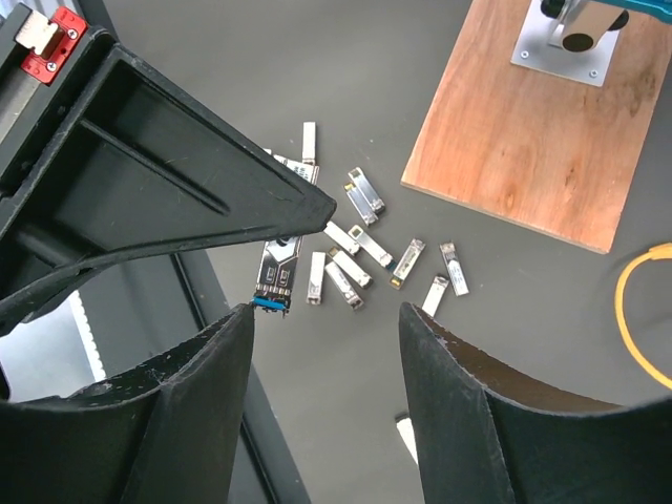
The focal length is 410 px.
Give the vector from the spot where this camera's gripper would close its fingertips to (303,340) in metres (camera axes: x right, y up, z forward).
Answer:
(-0.030, -0.070, 0.287)

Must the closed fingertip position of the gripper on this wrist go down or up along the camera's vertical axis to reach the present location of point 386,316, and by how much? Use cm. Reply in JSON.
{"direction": "down", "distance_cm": 4.4}

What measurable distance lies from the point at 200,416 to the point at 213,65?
523 mm

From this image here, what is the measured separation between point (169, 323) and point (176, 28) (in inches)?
14.90

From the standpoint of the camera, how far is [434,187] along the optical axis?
1.443ft

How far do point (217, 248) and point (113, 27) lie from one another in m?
0.343

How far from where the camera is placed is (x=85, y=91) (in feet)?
0.373

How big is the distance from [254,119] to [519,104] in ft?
0.985

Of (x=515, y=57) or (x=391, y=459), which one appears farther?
(x=515, y=57)

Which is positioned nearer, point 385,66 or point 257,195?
point 257,195

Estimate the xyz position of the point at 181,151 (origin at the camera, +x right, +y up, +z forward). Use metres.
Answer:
(-0.049, 0.033, 0.129)

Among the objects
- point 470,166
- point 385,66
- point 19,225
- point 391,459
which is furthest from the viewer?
point 385,66

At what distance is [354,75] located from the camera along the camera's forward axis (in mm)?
484

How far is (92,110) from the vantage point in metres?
0.116

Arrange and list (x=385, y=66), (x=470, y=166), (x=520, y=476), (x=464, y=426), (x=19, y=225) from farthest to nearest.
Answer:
(x=385, y=66), (x=470, y=166), (x=19, y=225), (x=464, y=426), (x=520, y=476)

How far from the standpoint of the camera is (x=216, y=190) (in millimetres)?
133

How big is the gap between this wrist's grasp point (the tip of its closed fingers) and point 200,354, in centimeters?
6.2

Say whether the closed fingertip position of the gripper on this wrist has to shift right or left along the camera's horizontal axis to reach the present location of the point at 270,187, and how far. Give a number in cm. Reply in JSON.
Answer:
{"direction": "left", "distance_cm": 1.8}

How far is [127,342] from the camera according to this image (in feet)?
1.486

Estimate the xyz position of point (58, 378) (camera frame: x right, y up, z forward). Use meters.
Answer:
(-0.315, -0.140, 0.461)

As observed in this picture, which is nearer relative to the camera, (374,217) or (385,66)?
(374,217)

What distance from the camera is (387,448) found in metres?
0.407

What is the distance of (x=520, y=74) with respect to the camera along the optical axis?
45.1cm

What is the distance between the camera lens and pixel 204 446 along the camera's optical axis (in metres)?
0.084

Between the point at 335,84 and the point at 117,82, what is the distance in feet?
1.321

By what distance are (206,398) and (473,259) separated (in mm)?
387

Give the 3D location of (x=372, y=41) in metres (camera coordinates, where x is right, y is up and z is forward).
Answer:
(0.043, 0.256, 0.489)
